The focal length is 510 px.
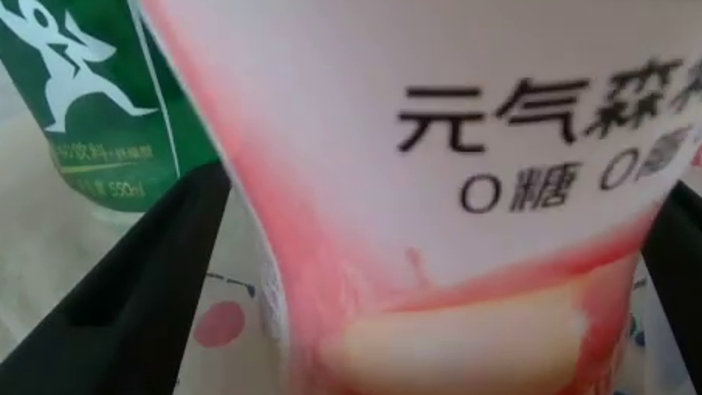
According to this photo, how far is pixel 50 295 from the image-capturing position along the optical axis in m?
0.132

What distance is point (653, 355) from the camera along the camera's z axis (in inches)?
4.15

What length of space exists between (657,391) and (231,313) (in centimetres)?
9.6

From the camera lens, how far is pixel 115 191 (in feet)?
0.470

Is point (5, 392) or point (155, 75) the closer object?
point (5, 392)

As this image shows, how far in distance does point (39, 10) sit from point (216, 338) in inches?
3.19

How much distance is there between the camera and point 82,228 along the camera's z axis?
144 millimetres

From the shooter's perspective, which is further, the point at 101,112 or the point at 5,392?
the point at 101,112

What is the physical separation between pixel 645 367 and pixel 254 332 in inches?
3.44

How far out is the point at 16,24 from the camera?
0.116m

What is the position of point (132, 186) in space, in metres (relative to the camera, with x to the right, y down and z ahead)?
(-0.059, -0.003, 0.142)

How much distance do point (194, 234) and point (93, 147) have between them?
0.175 feet

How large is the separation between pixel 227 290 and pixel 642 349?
0.098 meters

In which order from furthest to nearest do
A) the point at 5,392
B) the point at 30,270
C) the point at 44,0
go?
the point at 30,270 → the point at 44,0 → the point at 5,392

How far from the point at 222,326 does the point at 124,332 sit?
0.049 m

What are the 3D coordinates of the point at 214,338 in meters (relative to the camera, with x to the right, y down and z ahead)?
(-0.032, 0.033, 0.121)

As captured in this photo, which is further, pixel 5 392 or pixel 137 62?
pixel 137 62

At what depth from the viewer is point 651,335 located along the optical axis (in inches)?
4.27

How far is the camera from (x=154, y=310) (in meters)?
0.084

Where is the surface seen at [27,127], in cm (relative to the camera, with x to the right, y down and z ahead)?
(-9.6, -2.1, 15.8)

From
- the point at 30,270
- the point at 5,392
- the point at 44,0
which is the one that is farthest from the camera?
the point at 30,270

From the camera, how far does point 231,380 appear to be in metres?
0.115

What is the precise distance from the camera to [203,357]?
0.390 feet
